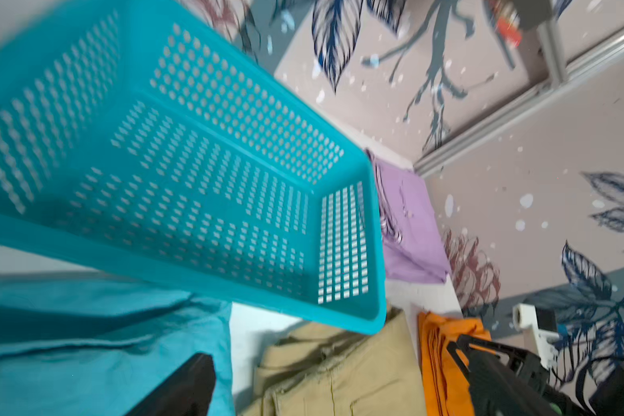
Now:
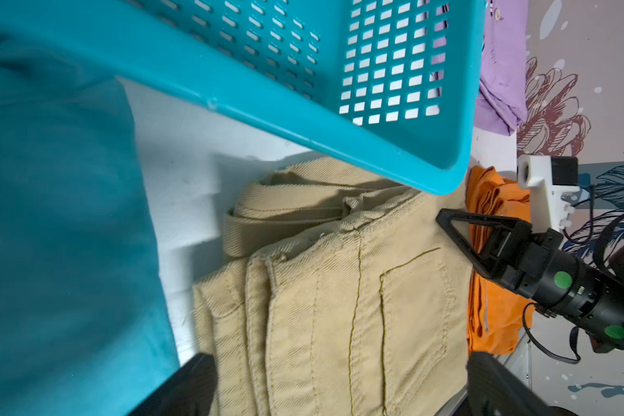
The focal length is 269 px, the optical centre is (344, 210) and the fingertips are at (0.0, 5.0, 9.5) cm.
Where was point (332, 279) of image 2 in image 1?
[314, 408]
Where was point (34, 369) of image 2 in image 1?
out of view
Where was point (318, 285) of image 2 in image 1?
[305, 412]
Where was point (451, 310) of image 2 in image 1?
out of view
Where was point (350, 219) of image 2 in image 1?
[324, 363]
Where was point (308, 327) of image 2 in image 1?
out of view
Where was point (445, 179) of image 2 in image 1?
[372, 324]
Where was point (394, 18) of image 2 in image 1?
[342, 238]
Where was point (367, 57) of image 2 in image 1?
[330, 263]
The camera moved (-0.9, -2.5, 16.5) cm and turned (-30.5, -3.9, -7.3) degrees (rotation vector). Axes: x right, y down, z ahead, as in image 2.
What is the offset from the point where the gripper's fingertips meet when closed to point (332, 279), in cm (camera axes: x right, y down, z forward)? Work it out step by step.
Same point in image 1: (314, 408)
Lens distortion: small, but non-square pixels can throw off triangulation
Depth ≈ 19.5 cm
Right of the camera ≈ -0.9 cm
Down from the camera ≈ 4.7 cm
Offset = (right, down, depth) - fingertips = (-0.9, 4.7, 19.5) - (0.0, 5.0, 9.5) = (-0.9, -0.3, 10.0) cm
Between the fingers? no
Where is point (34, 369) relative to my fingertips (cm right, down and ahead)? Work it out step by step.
Same point in image 1: out of view, so can't triangulate
Depth ≈ 11.5 cm
Right of the camera ≈ -13.3 cm
Down from the camera ≈ 6.4 cm
Offset = (right, down, depth) - fingertips = (-13.3, 6.4, 11.5) - (0.0, 5.0, 9.5) = (-13.3, 1.4, 2.0) cm
Between the fingers? no
